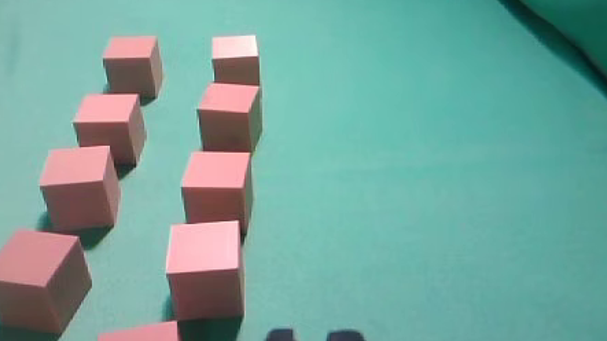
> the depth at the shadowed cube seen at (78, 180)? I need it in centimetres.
32.3cm
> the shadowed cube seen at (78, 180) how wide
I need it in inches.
1.4in
